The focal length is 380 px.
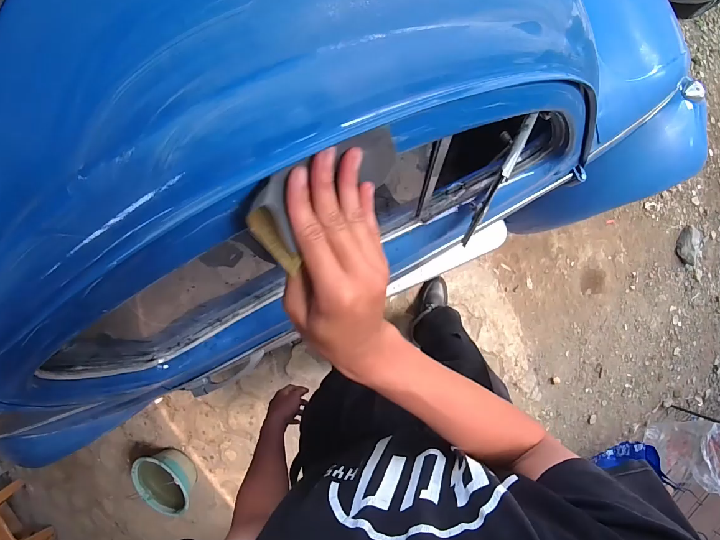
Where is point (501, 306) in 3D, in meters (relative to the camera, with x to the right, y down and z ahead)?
(0.570, 0.147, 1.468)

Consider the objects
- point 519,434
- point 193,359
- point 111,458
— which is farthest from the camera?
point 111,458

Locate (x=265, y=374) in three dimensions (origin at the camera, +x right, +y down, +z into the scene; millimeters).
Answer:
(-385, 419, 1470)

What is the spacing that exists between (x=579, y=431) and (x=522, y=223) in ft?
3.435

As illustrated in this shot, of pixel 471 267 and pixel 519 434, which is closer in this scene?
pixel 519 434

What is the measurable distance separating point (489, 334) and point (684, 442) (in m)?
1.202

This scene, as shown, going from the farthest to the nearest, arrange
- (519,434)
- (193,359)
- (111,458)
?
1. (111,458)
2. (193,359)
3. (519,434)

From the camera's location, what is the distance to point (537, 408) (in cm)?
146.5

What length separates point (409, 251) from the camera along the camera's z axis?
613 millimetres

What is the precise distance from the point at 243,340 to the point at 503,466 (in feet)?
1.510

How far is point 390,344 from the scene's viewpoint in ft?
0.995

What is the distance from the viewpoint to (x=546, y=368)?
4.887 feet

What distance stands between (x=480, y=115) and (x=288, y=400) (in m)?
0.581

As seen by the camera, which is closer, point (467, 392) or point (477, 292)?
point (467, 392)

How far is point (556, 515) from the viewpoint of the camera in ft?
0.679

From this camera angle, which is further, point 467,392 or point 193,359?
point 193,359

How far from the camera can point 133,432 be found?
147.5cm

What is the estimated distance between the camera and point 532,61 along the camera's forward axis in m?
0.255

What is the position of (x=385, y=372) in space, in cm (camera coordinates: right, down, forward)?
(2.0, 8.2, 30.0)

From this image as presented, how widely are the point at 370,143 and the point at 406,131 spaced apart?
0.029 meters

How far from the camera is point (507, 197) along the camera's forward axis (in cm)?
59.7

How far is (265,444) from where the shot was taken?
541mm

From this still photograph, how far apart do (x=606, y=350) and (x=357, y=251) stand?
1.731 metres
